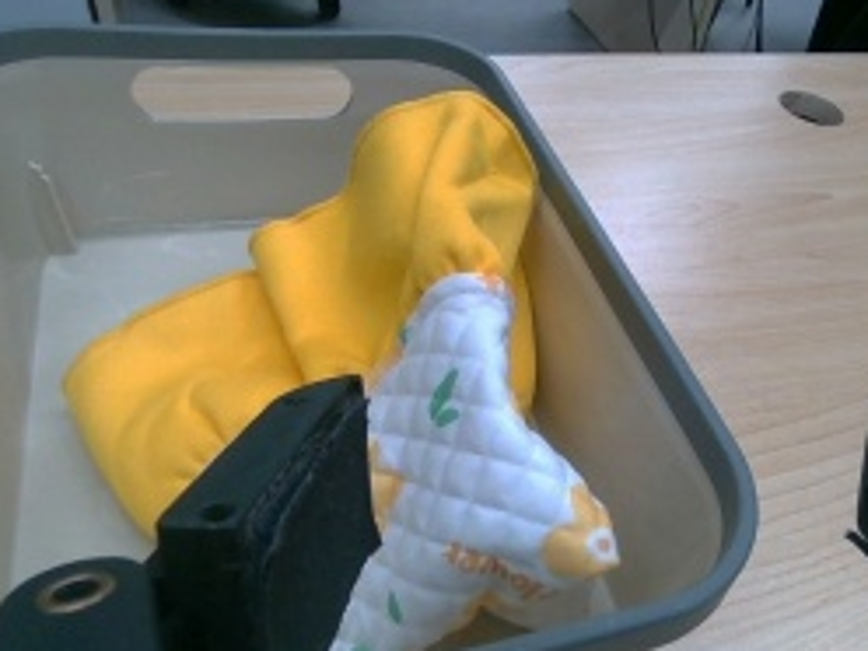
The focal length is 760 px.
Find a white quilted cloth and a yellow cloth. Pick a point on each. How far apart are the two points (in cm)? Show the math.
White quilted cloth: at (495, 523), depth ≈ 18.0 cm
Yellow cloth: at (288, 323), depth ≈ 24.3 cm
Gap in the image plane ≈ 8.7 cm
Depth gap = 24.3 − 18.0 = 6.3 cm
Total distance = √(gap in the image plane² + depth gap²) = √(8.7² + 6.3²) = 10.7 cm
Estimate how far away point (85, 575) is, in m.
0.066
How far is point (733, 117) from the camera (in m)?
0.515
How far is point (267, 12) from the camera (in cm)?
169.8
